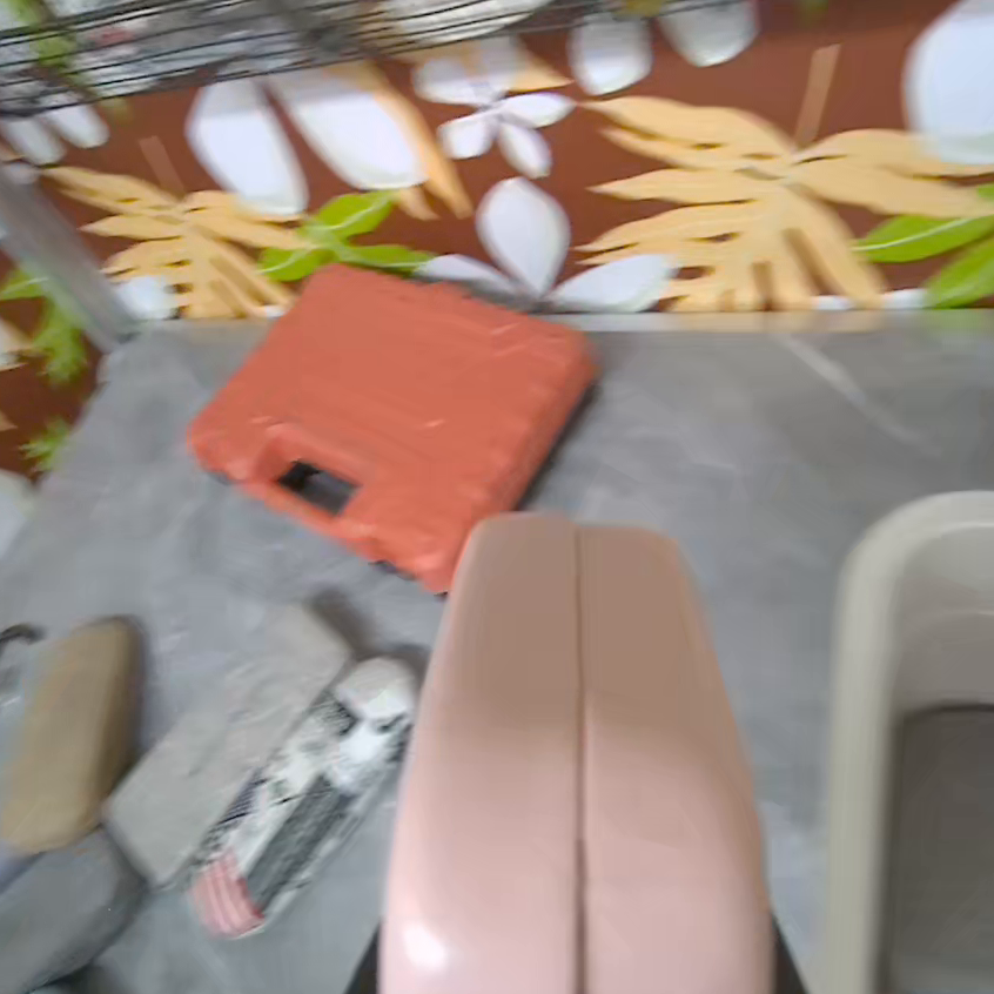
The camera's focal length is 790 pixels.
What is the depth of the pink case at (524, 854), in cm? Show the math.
True span ~ 2.9 cm
Opposite edges: (391, 854), (763, 854)
Span in pixels = 763 - 391 = 372 px
Distance = focal length * true span / span in pixels = 790 * 2.9 / 372 = 6.2 cm
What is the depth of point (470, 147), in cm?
55.0
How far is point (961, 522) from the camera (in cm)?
25.9
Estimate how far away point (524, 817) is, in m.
0.062
